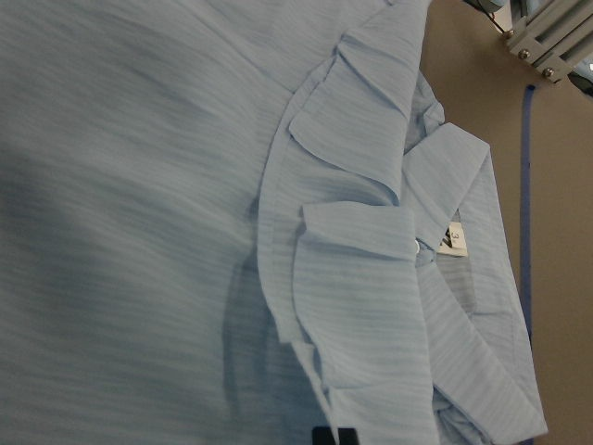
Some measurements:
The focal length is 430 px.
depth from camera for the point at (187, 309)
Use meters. I'd say 0.183 m.
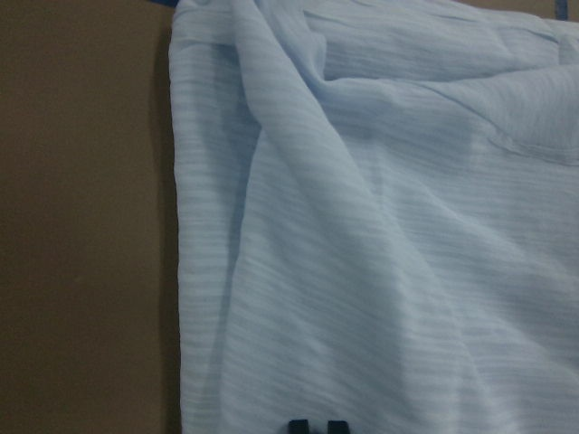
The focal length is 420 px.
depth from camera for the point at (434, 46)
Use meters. I'd say 0.223 m.
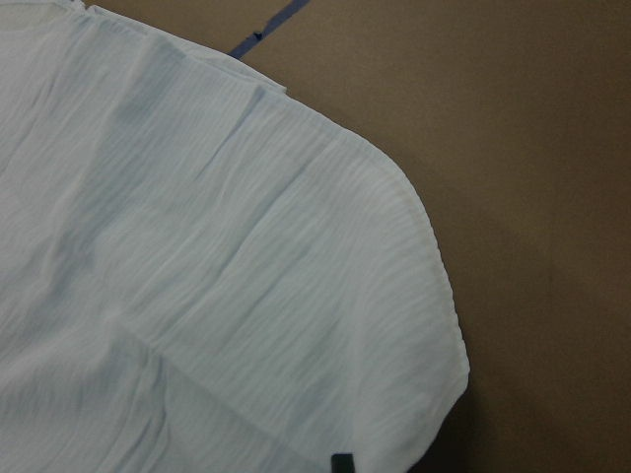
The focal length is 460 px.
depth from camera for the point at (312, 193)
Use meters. I'd say 0.254 m.
